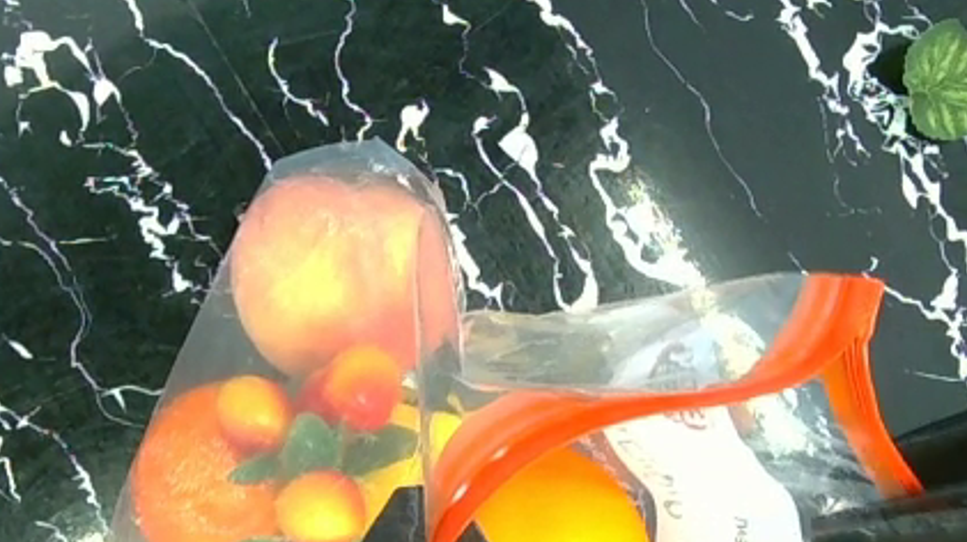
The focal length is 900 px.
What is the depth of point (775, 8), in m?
0.409
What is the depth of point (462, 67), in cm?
38.3
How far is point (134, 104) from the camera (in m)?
0.359
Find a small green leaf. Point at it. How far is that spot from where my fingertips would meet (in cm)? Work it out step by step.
Where the fingertips would meet: at (435, 512), depth ≈ 14.9 cm
Small green leaf: at (952, 79), depth ≈ 41.3 cm
Forward = object depth - fingertip depth = 41.3 - 14.9 = 26.4 cm
Right of the fingertips ≈ 23.7 cm
Down from the fingertips ≈ -16.7 cm
Total distance = sqrt(forward^2 + right^2 + down^2) = sqrt(26.4^2 + 23.7^2 + (-16.7)^2) = 39.2 cm
